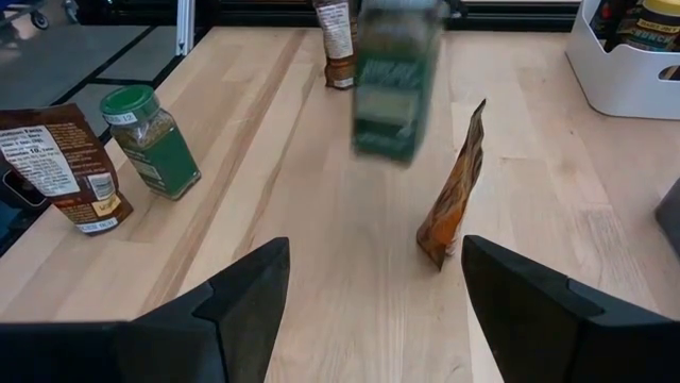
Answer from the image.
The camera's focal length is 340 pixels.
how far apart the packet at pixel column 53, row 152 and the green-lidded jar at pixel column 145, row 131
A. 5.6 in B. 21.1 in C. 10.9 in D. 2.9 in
D
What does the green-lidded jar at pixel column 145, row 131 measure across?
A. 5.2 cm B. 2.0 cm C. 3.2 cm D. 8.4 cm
A
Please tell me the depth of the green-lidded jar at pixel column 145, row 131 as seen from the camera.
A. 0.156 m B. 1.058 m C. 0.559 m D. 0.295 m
D
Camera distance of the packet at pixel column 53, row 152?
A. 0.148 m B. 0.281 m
B
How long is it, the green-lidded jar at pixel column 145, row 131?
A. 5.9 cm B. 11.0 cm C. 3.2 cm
B
